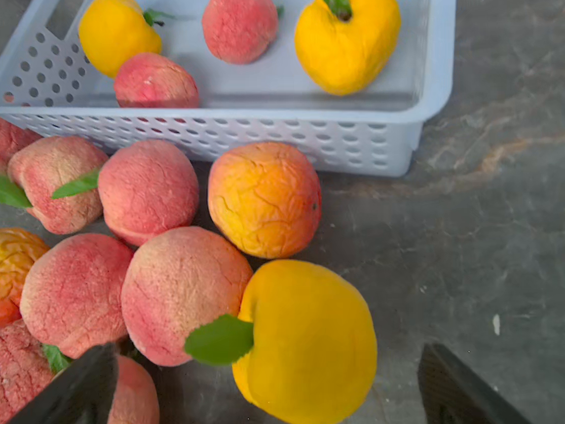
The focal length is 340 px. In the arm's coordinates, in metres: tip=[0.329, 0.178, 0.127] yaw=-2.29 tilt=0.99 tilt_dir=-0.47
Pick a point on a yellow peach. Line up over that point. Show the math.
Yellow peach: at (310, 339)
Going straight down, the gripper lands at: (316, 359)
Error right in the image ~ -0.001 m
Error up in the image ~ 0.007 m
Image right, in the arm's axes = (cos(yaw), sin(yaw)) = (cos(-2.29), sin(-2.29)) = (-0.659, -0.752)
Image up, in the arm's axes = (-sin(yaw), cos(yaw)) = (0.752, -0.659)
Move = error right * image right + error up * image up = -0.001 * (-0.659, -0.752) + 0.007 * (0.752, -0.659) = (0.006, -0.004) m
Target = tip + move = (0.329, 0.178) + (0.006, -0.004) = (0.335, 0.174) m
Length of the move = sqrt(0.006**2 + (-0.004)**2) = 0.007 m
Lined up already (within 0.02 m)? 0.007 < 0.02, so yes
